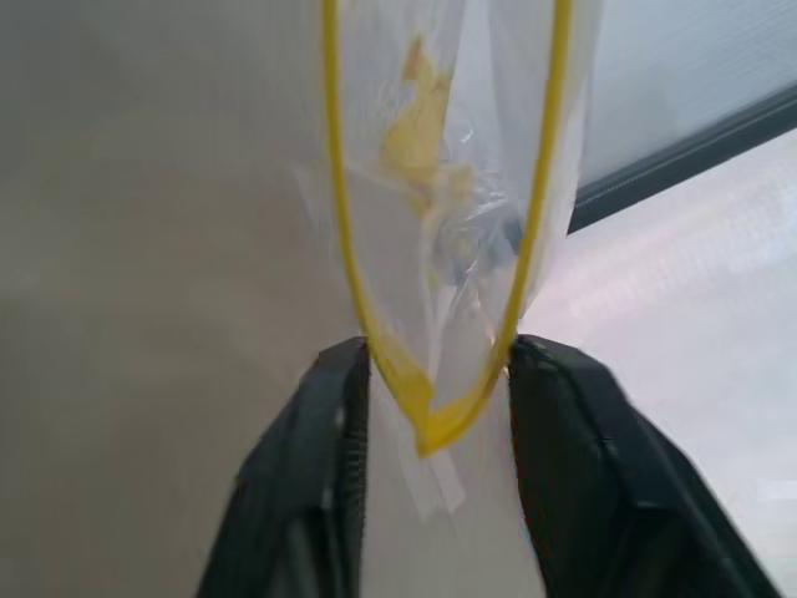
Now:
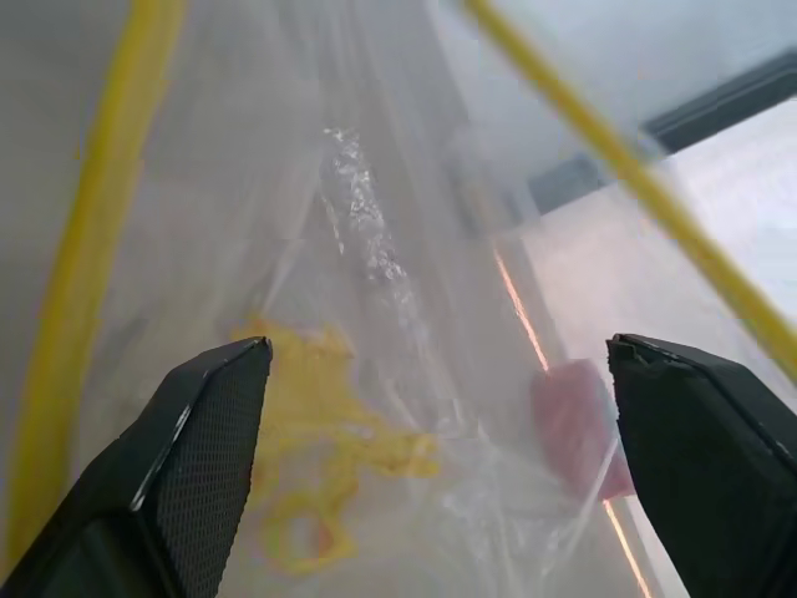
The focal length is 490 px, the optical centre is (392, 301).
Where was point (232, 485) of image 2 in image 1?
on the gripper
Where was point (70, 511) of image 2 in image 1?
on the gripper
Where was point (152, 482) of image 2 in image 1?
on the gripper
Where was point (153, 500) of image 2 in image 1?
on the gripper
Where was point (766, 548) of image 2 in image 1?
on the gripper
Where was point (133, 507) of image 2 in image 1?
on the gripper
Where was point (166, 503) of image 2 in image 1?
on the gripper
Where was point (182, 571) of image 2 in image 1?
on the gripper
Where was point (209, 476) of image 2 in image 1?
on the gripper
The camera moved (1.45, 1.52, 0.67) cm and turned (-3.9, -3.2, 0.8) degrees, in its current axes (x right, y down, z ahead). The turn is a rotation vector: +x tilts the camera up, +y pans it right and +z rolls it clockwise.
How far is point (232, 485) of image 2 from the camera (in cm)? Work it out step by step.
In image 1: it moves with the camera, so can't triangulate
Depth by eye ≈ 8.0 cm
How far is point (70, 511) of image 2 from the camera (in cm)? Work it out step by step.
In image 1: it moves with the camera, so can't triangulate
Depth by eye ≈ 5.7 cm
